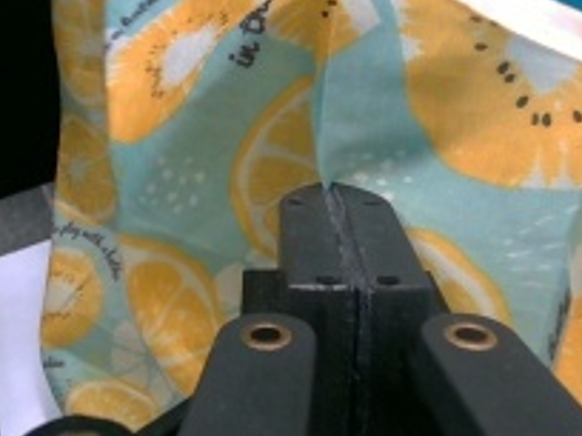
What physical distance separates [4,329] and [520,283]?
1.050 feet

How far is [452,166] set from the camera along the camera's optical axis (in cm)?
12.3

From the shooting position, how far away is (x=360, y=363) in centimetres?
8.3

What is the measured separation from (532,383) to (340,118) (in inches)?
2.78

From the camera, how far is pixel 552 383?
2.48 inches

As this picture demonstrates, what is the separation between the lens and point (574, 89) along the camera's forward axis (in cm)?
11.6

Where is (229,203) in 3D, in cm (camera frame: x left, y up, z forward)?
(1.6, 0.4, 16.0)

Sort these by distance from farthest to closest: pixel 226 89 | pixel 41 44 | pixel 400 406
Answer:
pixel 41 44
pixel 226 89
pixel 400 406

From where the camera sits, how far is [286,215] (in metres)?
0.107

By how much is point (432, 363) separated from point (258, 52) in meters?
0.088

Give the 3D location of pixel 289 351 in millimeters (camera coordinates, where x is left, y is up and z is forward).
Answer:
(0, -15, 68)

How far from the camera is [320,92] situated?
12.1 centimetres

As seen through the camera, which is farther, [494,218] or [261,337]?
[494,218]

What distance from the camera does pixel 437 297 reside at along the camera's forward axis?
0.086 meters

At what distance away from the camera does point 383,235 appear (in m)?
0.095

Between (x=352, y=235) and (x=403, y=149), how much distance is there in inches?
1.38

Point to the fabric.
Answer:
(215, 69)

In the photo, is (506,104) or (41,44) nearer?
(506,104)
